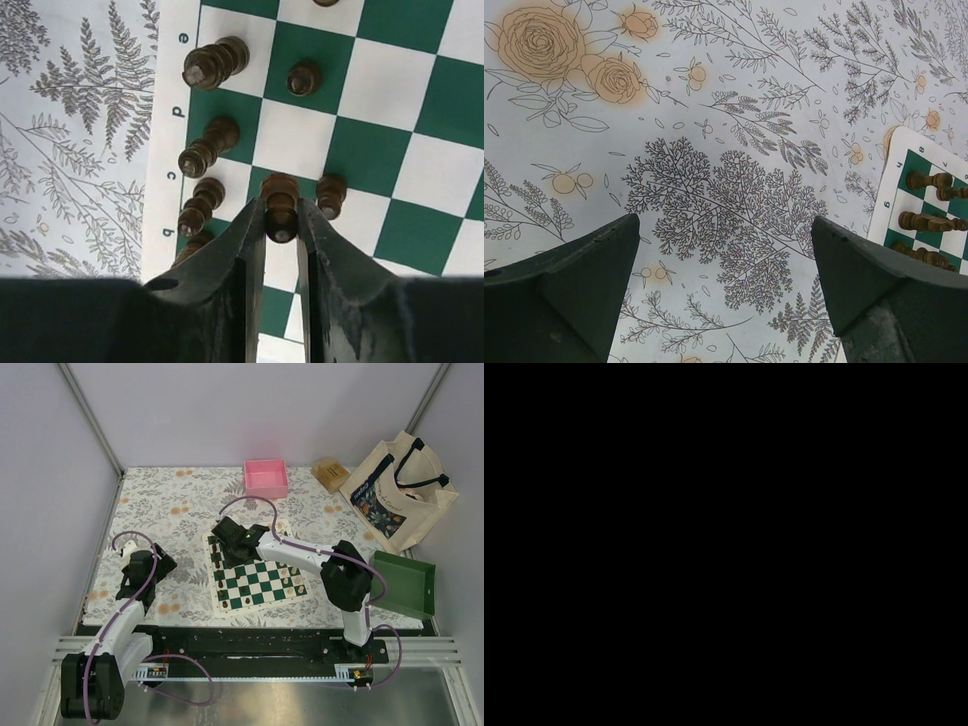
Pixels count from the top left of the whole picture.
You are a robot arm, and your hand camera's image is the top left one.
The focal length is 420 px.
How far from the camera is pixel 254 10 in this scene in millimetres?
187

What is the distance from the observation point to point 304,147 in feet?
0.68

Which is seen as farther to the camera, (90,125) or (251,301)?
(90,125)

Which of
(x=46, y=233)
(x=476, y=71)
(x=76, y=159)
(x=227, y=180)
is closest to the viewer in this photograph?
(x=476, y=71)

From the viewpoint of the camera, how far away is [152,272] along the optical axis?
26.7 cm

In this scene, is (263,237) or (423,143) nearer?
(263,237)

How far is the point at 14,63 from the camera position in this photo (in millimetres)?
232

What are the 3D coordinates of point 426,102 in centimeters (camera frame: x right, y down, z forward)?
(8.6, -3.6, 18.3)

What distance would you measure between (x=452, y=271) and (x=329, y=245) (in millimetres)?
153

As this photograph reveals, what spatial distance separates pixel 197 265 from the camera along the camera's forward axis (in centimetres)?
8.9

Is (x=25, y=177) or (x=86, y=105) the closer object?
(x=86, y=105)

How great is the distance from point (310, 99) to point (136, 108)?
0.09 meters

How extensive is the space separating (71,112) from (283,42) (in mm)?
125

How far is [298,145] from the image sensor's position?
209 mm

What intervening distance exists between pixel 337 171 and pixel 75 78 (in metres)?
0.15

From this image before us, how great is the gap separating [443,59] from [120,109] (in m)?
0.16

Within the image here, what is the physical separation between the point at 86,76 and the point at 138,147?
0.05 metres

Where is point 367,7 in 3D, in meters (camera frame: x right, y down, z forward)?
(0.056, -0.077, 0.174)

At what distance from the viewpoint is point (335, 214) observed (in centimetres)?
19.1

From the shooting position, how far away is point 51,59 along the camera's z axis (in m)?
0.23

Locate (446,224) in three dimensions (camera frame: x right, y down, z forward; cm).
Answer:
(10.5, 2.3, 20.5)

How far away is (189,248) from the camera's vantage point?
231 millimetres

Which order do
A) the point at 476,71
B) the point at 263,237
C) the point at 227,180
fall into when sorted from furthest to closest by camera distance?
the point at 227,180 → the point at 476,71 → the point at 263,237
